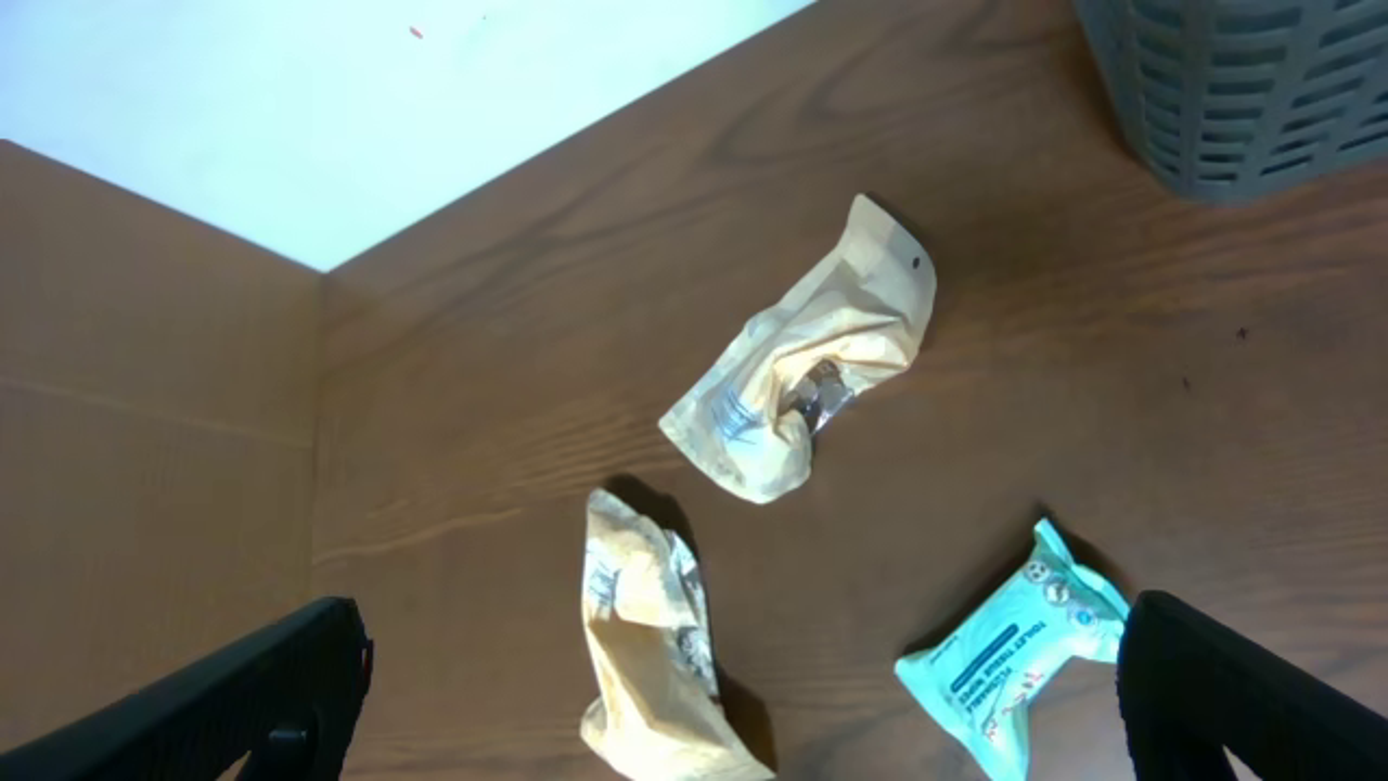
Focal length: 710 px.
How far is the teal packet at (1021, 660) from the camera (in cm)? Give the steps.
Real size: about 11.3 cm
Opposite edges: (951, 731), (1104, 578)
Apparent size = sqrt((1104 - 951)^2 + (731 - 578)^2) = 216 px
Distance from the camera = focal length * real size / apparent size = 710 * 11.3 / 216 = 37.1 cm
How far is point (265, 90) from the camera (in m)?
0.59
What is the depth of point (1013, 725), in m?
0.35
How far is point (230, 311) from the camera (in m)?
0.73
